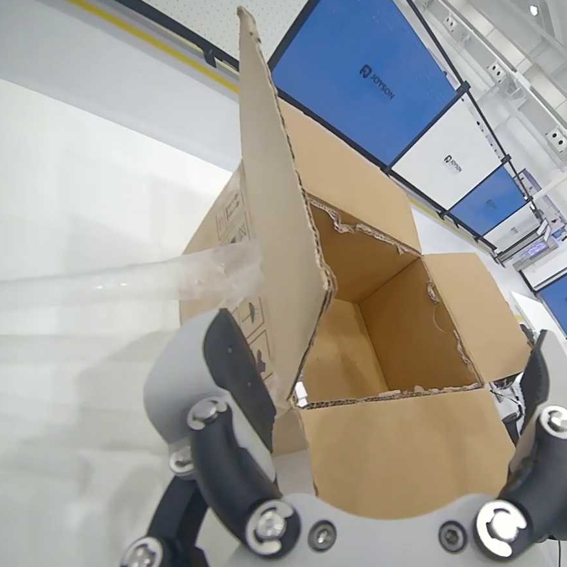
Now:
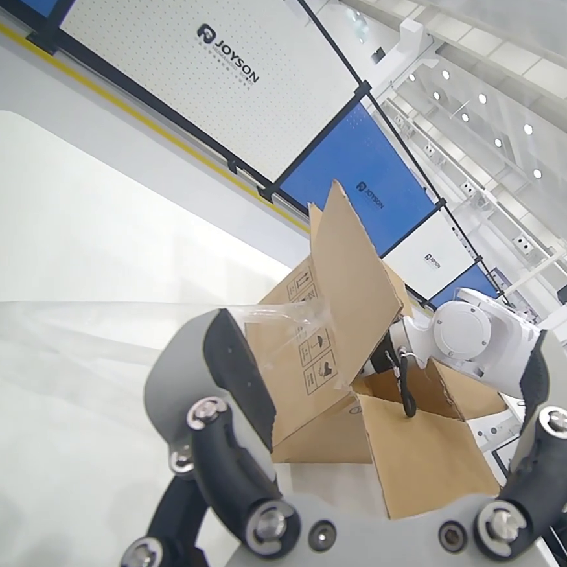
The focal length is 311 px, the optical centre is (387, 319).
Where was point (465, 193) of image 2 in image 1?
[493, 77]
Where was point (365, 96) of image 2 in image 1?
out of view
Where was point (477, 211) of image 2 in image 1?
[507, 100]
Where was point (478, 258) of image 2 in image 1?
[505, 159]
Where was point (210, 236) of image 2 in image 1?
[126, 147]
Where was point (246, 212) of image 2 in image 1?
[230, 115]
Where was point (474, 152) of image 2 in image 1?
[505, 24]
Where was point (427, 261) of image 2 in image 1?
[446, 164]
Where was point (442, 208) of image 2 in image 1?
[465, 95]
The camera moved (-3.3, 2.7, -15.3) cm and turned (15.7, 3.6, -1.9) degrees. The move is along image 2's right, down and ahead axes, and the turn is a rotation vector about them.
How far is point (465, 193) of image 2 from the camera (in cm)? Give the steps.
In image 1: (493, 77)
Lens distortion: too large to triangulate
Depth ≈ 765.4 cm
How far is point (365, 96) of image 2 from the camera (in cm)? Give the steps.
In image 1: out of view, so can't triangulate
Depth ≈ 228.6 cm
